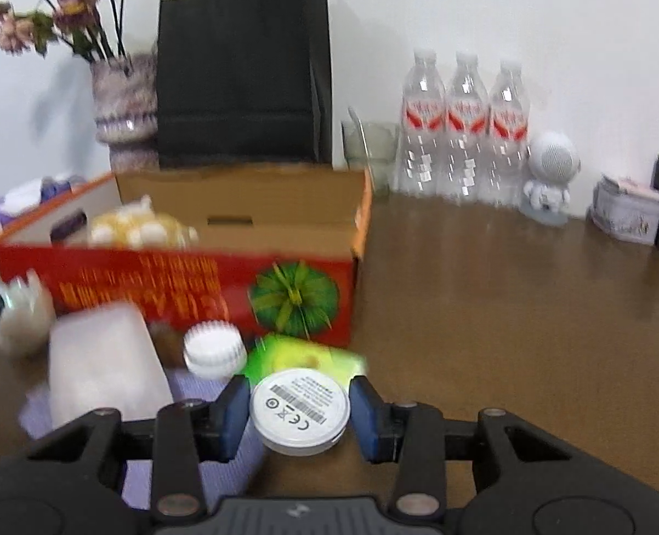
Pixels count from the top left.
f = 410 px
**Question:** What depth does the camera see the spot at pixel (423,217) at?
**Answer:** 52.9 centimeters

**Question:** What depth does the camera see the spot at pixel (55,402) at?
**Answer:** 16.0 centimeters

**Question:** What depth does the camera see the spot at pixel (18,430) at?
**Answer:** 18.4 centimeters

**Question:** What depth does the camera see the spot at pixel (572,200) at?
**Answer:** 58.9 centimeters

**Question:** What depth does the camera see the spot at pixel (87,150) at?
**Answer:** 75.2 centimeters

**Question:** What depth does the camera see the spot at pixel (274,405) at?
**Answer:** 12.6 centimeters

